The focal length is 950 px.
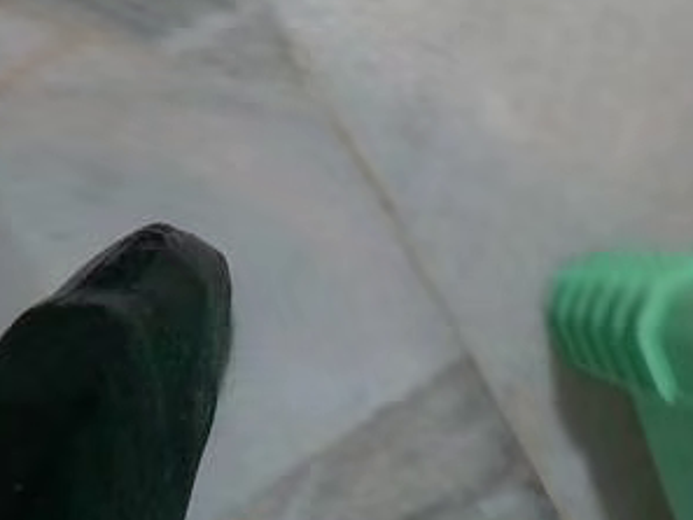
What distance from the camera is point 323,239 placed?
2.122 feet

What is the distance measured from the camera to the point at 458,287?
0.656 m

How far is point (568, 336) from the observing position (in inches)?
24.68

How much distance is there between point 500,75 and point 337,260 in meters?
0.173

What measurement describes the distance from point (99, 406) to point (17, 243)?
0.591 metres

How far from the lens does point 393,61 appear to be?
2.130ft

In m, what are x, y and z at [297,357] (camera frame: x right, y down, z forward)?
(-0.031, 0.065, 0.647)

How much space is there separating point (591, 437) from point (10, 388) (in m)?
0.641

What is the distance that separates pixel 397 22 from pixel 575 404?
29.7 centimetres

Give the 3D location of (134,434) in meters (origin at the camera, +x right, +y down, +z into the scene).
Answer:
(-0.016, 0.013, 0.077)

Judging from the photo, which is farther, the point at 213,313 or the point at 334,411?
the point at 334,411

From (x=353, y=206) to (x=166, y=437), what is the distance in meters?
0.566

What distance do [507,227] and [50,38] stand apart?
32.7 cm

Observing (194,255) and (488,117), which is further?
(488,117)

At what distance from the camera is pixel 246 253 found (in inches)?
25.29

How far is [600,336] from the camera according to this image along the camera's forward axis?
560 mm

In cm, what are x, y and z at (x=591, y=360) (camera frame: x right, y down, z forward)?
(15.6, 6.4, 59.4)

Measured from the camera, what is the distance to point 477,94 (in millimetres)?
655

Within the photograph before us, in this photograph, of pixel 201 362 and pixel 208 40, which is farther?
pixel 208 40

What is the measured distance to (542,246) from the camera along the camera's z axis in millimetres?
661

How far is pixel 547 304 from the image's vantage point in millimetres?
661
